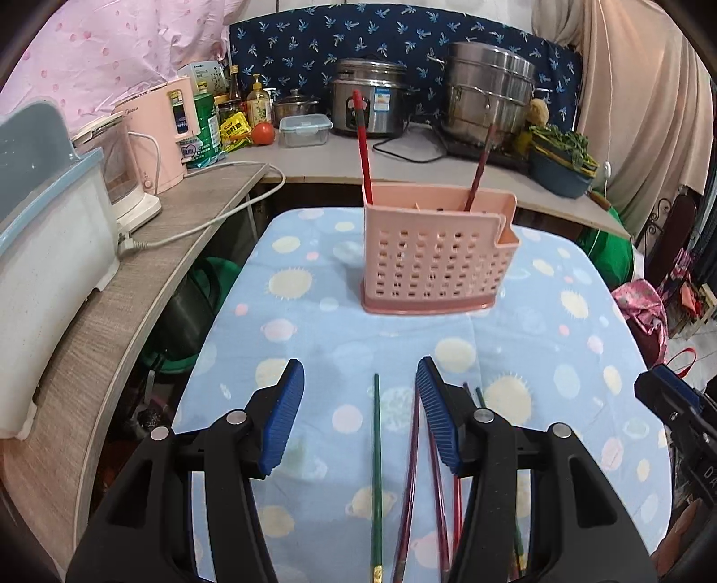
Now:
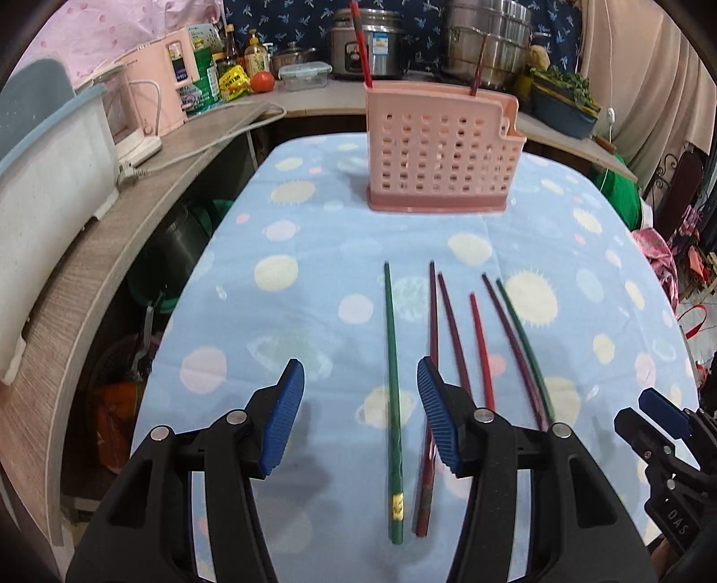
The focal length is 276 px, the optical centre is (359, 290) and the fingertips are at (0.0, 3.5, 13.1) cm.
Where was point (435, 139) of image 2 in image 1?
[430, 253]
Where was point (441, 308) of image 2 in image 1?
[423, 418]
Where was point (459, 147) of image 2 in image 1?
[452, 259]
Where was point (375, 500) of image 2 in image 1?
[358, 571]
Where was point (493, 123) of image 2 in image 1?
[488, 234]
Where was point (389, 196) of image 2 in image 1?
[382, 301]
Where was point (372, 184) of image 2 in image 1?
[367, 289]
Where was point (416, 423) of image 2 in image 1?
[395, 513]
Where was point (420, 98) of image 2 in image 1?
[417, 216]
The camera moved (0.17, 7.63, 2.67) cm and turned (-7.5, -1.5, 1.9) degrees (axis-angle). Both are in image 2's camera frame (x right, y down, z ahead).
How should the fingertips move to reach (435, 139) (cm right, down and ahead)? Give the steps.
In image 1: (430, 253)
Lens distortion: too large to triangulate
Depth by eye ≈ 24.1 cm
Right of the camera ≈ 7.7 cm
Down from the camera ≈ -15.3 cm
Offset = (right, down, depth) − fingertips = (7.7, -15.3, 24.1) − (0.0, 3.5, 13.1) = (7.7, -18.8, 11.0) cm
Between the fingers? no
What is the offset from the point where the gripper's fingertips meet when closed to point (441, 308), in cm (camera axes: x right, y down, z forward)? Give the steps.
In image 1: (423, 418)
Lens distortion: too large to triangulate
Depth by eye ≈ 23.4 cm
Right of the camera ≈ 7.2 cm
Down from the camera ≈ 1.6 cm
Offset = (right, down, depth) − fingertips = (7.2, 1.6, 23.4) − (0.0, 3.5, 13.1) = (7.2, -1.9, 10.3) cm
Between the fingers? no
